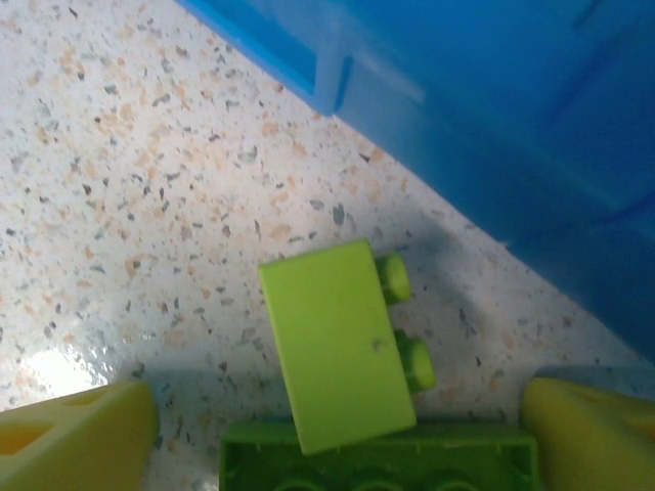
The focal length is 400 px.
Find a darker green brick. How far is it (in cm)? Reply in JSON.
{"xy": [379, 460], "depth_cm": 8.6}
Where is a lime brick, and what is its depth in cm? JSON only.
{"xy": [338, 344], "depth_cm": 6.5}
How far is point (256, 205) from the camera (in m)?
0.10
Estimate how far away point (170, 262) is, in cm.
9.8
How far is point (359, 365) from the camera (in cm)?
6.4
